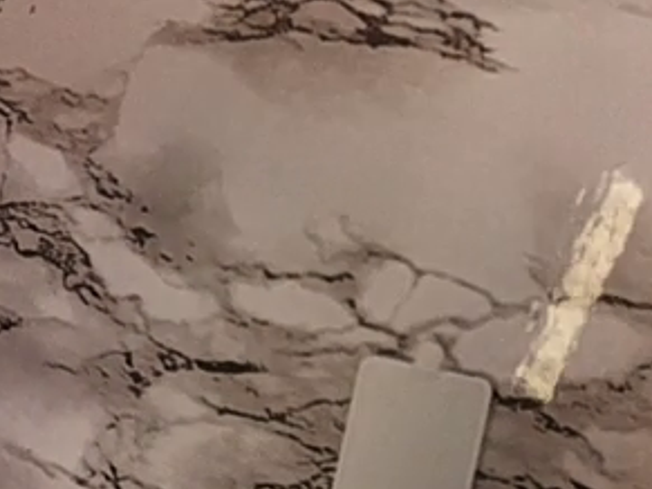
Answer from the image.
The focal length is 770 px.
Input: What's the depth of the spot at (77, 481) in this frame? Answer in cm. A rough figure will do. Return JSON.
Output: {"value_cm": 14}
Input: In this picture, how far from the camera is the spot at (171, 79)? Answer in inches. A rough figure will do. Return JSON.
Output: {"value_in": 6}
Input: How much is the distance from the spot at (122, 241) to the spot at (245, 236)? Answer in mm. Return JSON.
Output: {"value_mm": 27}
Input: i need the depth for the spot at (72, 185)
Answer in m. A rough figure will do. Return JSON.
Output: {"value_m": 0.16}
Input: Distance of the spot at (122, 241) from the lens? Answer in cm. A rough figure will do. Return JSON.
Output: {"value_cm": 15}
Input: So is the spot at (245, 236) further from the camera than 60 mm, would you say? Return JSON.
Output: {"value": true}
